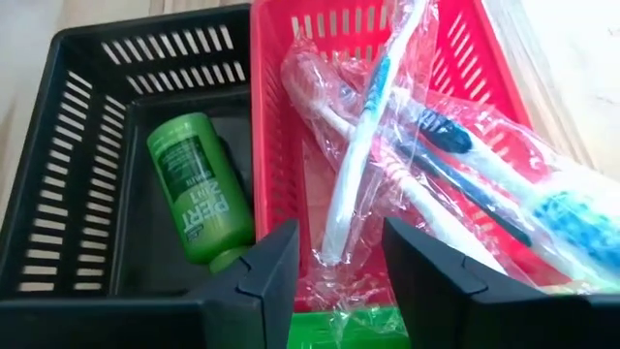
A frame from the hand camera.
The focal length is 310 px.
Does the wrapped toothbrushes near [407, 145] lie off the gripper's aim line by more than 2 centimeters?
1: Yes
2: No
1

Which object is closer to the gripper's fingertips, the red basket near [281, 145] or the black basket near [67, 194]?
1: the black basket
2: the red basket
2

Does pushing the gripper 5 centimeters ahead make its fingertips undershoot the wrapped toothbrushes near [407, 145]?
1: No
2: Yes
1

